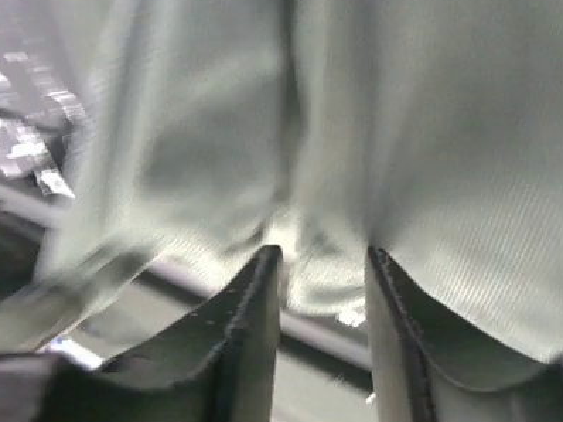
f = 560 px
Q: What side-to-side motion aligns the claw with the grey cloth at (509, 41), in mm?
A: 40 to the right
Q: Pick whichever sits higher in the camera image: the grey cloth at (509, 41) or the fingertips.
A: the grey cloth at (509, 41)
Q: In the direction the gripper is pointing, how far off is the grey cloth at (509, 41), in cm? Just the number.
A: 1.6
